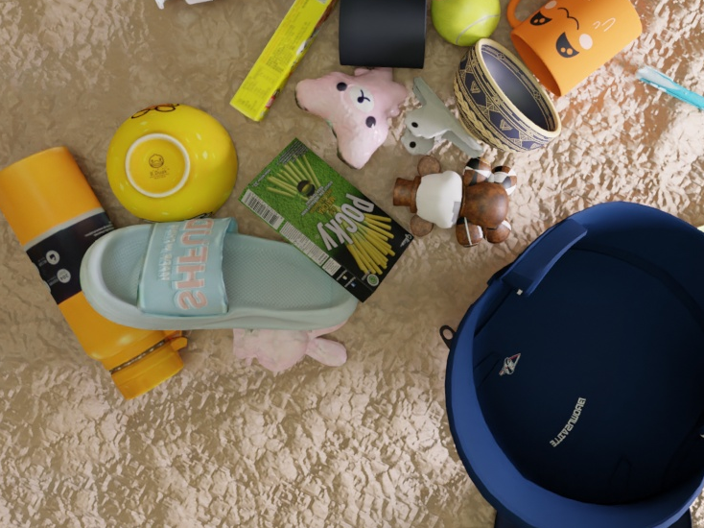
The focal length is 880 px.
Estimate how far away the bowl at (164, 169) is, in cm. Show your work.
Edges: (106, 162), (238, 162)
Real size ≈ 12.1 cm
Size in the image = 238 - 106 = 132 px
Distance from the camera = focal length × real size / size in the image = 880 × 12.1 / 132 = 80.7 cm
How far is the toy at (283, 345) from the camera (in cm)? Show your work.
Edges: (233, 352), (345, 347)
Real size ≈ 10.6 cm
Size in the image = √((345 - 233)² + (352 - 347)²) = 112 px
Distance from the camera = focal length × real size / size in the image = 880 × 10.6 / 112 = 83.3 cm
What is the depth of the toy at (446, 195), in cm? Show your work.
Edges: (392, 200), (509, 200)
Real size ≈ 11.2 cm
Size in the image = 509 - 392 = 117 px
Distance from the camera = focal length × real size / size in the image = 880 × 11.2 / 117 = 84.2 cm
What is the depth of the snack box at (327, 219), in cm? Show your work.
Edges: (264, 167), (389, 272)
Real size ≈ 15.2 cm
Size in the image = √((389 - 264)² + (272 - 167)²) = 163 px
Distance from the camera = focal length × real size / size in the image = 880 × 15.2 / 163 = 82.1 cm
